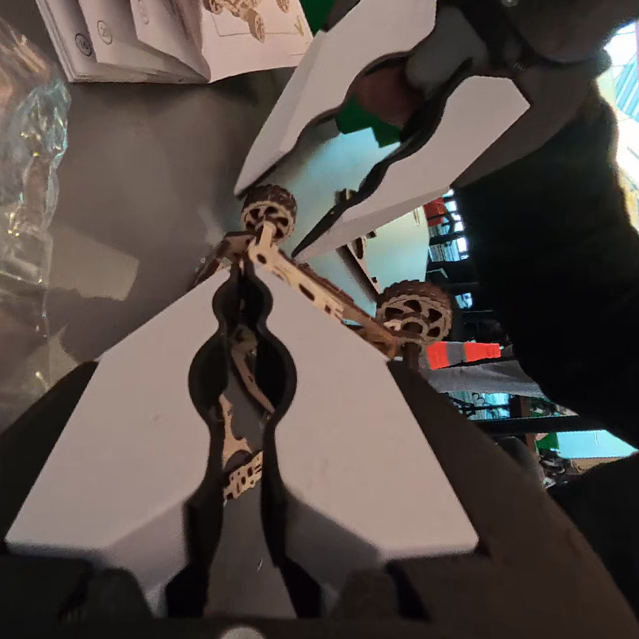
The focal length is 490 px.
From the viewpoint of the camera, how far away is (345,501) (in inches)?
2.76

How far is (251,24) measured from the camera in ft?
0.746

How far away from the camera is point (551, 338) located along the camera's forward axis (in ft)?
1.328

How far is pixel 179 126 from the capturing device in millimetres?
188

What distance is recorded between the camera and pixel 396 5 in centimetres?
17.9

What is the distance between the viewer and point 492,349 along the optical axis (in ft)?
5.965

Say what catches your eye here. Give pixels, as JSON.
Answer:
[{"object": "car", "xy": [319, 289]}]

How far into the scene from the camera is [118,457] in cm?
7.1

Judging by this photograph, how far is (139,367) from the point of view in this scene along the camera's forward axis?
8.9cm
